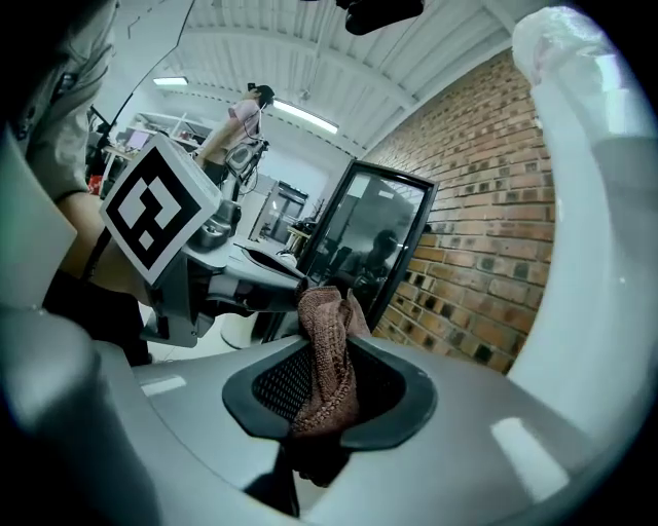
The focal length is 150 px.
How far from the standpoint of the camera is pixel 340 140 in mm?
2752

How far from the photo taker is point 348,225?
59.6 centimetres

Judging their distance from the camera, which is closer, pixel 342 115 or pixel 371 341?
pixel 371 341

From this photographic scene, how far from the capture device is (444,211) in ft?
1.882

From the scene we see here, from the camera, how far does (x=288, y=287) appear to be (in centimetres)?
12.8

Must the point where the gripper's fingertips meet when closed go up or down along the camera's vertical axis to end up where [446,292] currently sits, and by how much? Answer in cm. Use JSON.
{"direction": "down", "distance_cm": 6.1}

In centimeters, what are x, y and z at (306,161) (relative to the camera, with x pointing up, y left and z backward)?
(227.3, 58.0, -325.9)

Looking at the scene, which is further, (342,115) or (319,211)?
(319,211)

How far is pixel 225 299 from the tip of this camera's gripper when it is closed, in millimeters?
80

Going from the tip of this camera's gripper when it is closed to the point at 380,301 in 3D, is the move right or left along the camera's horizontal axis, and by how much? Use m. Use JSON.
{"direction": "right", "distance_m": 0.175}

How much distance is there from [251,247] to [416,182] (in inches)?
24.11

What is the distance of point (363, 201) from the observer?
592 millimetres

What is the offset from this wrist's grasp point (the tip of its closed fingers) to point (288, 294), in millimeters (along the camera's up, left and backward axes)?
(23, 30, -21)

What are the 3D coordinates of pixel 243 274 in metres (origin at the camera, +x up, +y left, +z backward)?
(-0.012, 0.064, -0.103)

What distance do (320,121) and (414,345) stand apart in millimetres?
2968

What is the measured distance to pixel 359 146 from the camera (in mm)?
2811

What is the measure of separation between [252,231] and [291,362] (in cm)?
431.5

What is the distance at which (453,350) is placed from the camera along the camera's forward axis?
342 millimetres

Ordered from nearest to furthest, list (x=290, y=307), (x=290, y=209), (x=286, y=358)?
(x=286, y=358) < (x=290, y=307) < (x=290, y=209)

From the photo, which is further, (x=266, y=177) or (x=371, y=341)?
(x=266, y=177)

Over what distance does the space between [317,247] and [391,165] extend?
4.013ft

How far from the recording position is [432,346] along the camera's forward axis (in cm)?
41.0

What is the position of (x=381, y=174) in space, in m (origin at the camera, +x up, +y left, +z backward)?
(0.346, -0.205, -0.570)

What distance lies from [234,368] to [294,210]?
4133mm

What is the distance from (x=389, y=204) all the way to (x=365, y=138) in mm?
2853

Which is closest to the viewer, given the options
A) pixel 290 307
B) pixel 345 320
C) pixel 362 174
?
pixel 345 320

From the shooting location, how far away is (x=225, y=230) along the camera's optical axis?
0.109 metres
